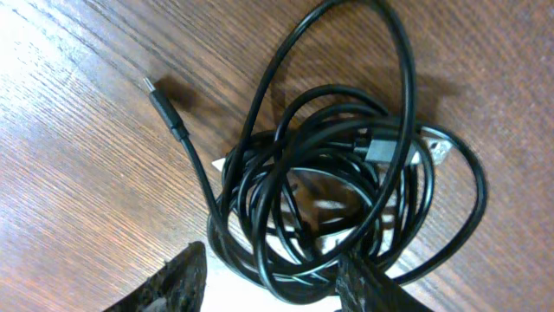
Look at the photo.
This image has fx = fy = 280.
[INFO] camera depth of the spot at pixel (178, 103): 117 mm
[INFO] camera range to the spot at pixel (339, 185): 123 mm
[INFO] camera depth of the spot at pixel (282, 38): 102 mm
